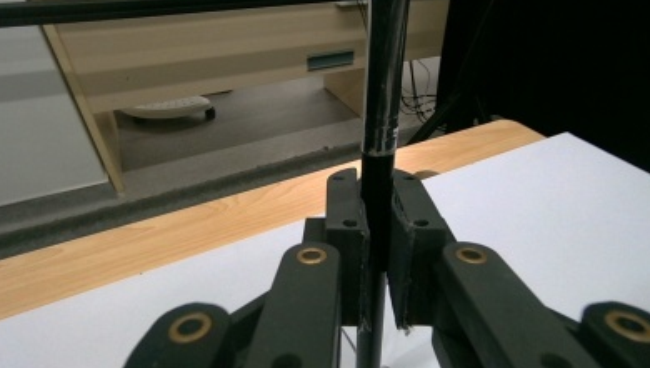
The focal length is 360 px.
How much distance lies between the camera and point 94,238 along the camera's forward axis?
381 millimetres

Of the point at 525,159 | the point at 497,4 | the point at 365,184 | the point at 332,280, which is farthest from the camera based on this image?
the point at 497,4

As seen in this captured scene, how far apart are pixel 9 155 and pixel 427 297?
1415 mm

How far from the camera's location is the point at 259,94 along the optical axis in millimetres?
2032

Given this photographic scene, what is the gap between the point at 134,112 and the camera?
163.2cm

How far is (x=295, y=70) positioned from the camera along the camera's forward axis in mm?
1420

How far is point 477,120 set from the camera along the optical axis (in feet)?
4.884

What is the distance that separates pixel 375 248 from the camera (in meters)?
0.094

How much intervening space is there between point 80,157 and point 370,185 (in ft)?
4.550

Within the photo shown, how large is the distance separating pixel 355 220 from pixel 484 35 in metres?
1.456

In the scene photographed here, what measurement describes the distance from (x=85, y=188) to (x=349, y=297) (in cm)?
145.7

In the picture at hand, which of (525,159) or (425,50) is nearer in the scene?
(525,159)

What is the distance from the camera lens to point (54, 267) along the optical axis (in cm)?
35.2

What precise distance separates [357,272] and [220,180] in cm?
137.9

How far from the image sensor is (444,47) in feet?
4.649

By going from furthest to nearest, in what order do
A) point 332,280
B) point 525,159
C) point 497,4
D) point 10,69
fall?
1. point 497,4
2. point 10,69
3. point 525,159
4. point 332,280

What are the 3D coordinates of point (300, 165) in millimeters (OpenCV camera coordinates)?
(-98, -76, 1490)

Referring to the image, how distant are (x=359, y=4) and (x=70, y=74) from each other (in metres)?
0.997

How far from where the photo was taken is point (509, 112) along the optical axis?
1417 mm

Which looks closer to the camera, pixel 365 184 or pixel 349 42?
pixel 365 184

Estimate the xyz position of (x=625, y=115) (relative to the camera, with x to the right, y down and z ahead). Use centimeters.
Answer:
(89.0, -20.2, 103.5)

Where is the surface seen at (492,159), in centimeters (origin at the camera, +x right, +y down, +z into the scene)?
(22.7, -3.4, 48.2)

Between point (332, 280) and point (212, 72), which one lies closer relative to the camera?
point (332, 280)
